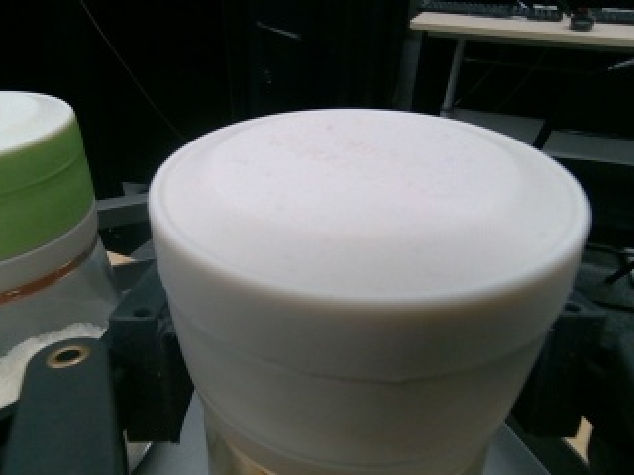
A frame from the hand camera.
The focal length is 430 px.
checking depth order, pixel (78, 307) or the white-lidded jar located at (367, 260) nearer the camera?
white-lidded jar located at (367, 260)

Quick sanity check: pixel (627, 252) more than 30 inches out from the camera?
Yes.

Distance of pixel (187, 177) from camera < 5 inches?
Yes.

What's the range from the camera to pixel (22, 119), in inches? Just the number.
4.9

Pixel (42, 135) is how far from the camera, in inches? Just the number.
4.7

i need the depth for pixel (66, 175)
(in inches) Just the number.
5.0

